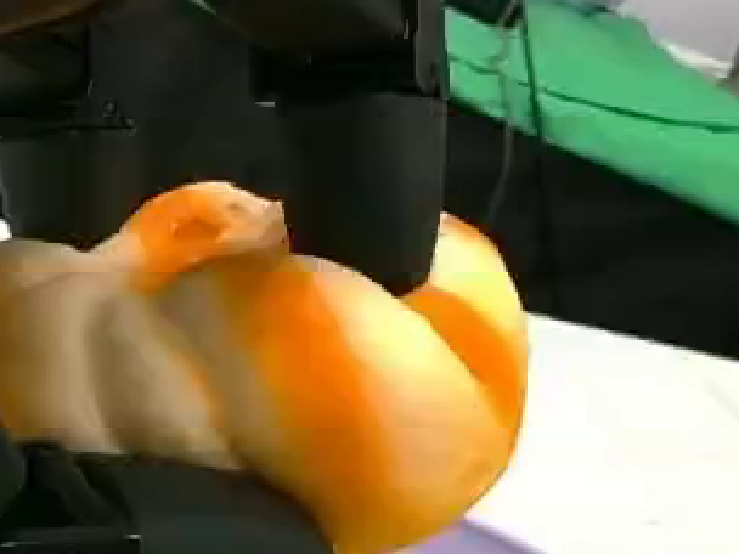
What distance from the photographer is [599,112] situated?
2.400 feet

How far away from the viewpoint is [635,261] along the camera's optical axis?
2.514 feet

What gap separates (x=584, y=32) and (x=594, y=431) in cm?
76.6

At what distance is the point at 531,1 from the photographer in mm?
1248

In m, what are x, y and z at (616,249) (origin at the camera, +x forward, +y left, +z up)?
(0.760, -0.191, 0.023)

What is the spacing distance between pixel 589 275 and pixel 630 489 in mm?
347

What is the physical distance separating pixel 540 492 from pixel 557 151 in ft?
1.210

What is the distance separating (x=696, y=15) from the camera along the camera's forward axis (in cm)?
198.7

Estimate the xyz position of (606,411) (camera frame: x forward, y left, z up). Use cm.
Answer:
(50.1, -11.9, -6.8)

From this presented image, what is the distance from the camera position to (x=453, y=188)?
724 mm

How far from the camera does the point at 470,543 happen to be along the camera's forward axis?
0.311 metres

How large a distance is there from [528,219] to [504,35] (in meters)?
0.252

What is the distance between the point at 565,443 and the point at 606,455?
2.1cm

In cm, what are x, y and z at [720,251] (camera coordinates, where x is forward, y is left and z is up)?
(76.8, -27.4, 2.1)

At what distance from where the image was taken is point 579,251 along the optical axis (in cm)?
75.8

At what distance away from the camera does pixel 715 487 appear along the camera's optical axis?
466mm

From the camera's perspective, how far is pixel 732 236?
763 mm
